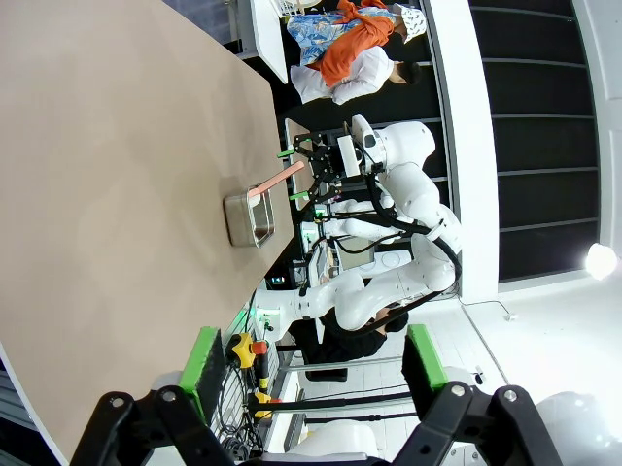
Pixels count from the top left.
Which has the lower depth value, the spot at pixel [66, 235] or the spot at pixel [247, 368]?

the spot at pixel [66, 235]

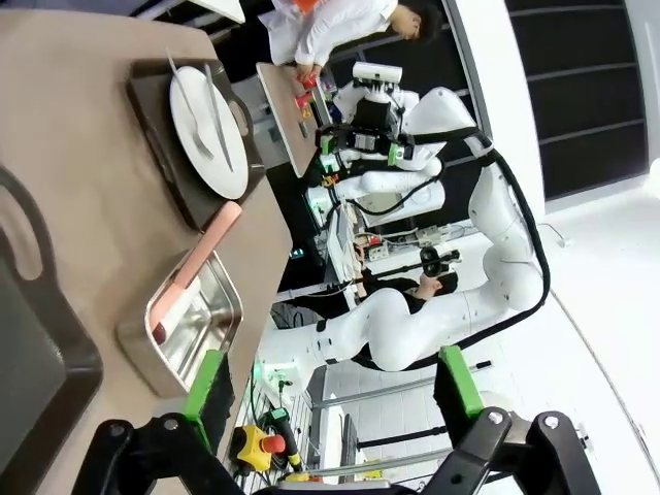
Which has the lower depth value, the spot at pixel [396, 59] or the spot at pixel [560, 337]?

the spot at pixel [560, 337]

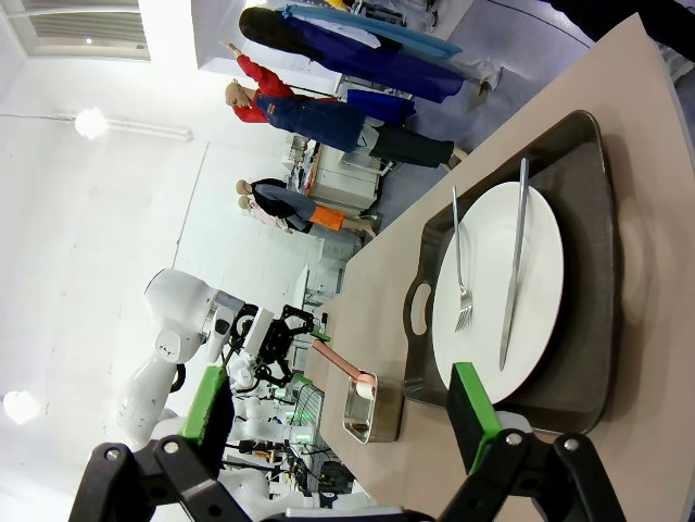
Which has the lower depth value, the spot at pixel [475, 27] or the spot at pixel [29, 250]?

the spot at pixel [475, 27]

